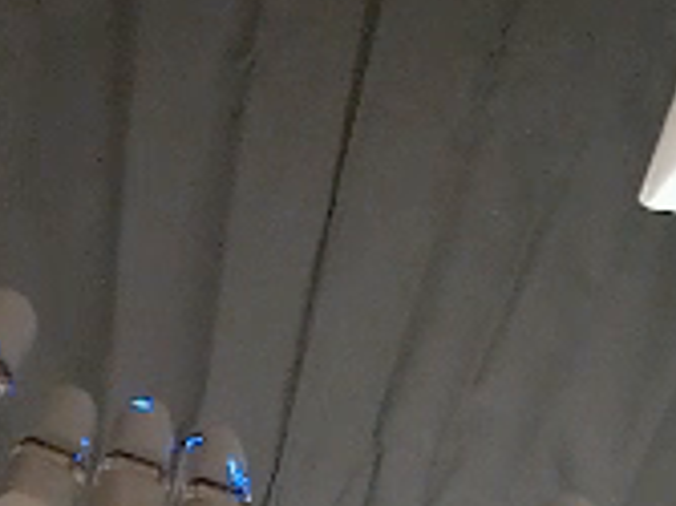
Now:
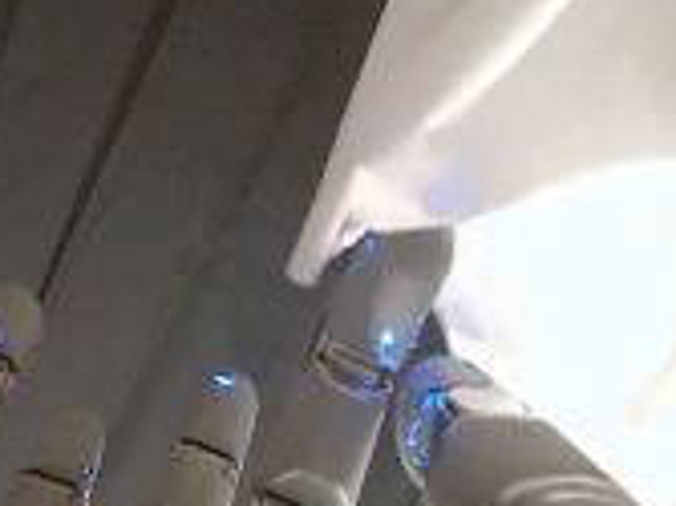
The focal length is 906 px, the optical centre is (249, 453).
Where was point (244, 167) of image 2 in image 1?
[502, 39]
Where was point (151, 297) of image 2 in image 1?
[431, 192]
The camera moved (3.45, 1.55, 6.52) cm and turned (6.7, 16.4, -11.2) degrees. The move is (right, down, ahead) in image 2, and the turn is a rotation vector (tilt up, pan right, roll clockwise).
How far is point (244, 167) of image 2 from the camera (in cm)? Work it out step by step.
Same point in image 1: (502, 39)
Lens distortion: small, but non-square pixels can throw off triangulation
Depth by eye: about 69.3 cm
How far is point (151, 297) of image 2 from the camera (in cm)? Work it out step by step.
Same point in image 1: (431, 192)
Lens distortion: small, but non-square pixels can throw off triangulation
Depth by eye: about 71.2 cm
